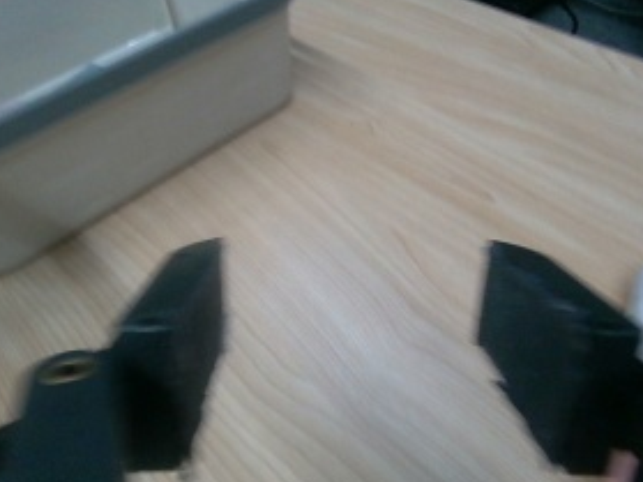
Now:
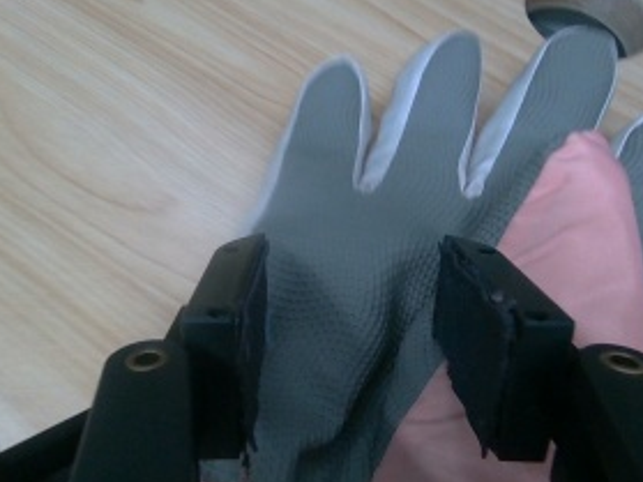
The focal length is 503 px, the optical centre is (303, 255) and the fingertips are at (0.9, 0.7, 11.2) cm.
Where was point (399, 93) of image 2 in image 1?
out of view
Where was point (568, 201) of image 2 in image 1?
out of view
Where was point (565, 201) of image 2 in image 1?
out of view
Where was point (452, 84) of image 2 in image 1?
out of view
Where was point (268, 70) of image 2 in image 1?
[594, 253]
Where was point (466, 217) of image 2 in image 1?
out of view
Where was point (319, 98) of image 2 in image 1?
out of view
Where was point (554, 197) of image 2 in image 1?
out of view
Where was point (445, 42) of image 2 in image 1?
out of view
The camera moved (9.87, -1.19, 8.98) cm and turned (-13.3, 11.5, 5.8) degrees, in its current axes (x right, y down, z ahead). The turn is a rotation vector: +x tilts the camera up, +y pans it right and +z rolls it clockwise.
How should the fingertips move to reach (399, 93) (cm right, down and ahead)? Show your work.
In image 1: out of view, so can't triangulate
Depth ≈ 13.8 cm
Right of the camera = (x - centre x) · depth / focal length = (399 - 303) · 13.8 / 503 = 2.6 cm
Down from the camera = (y - centre y) · depth / focal length = (93 - 255) · 13.8 / 503 = -4.4 cm
From the fingertips = (right, down, depth) - fingertips = (2.6, -4.4, 13.8) - (0.9, 0.7, 11.2) = (1.7, -5.1, 2.6) cm
Would closing now pinch that exact spot? no
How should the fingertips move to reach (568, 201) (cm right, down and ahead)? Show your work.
In image 1: out of view, so can't triangulate
Depth ≈ 11.7 cm
Right of the camera = (x - centre x) · depth / focal length = (568 - 303) · 11.7 / 503 = 6.2 cm
Down from the camera = (y - centre y) · depth / focal length = (201 - 255) · 11.7 / 503 = -1.3 cm
From the fingertips = (right, down, depth) - fingertips = (6.2, -1.3, 11.7) - (0.9, 0.7, 11.2) = (5.3, -2.0, 0.5) cm
Would closing now pinch that exact spot? no
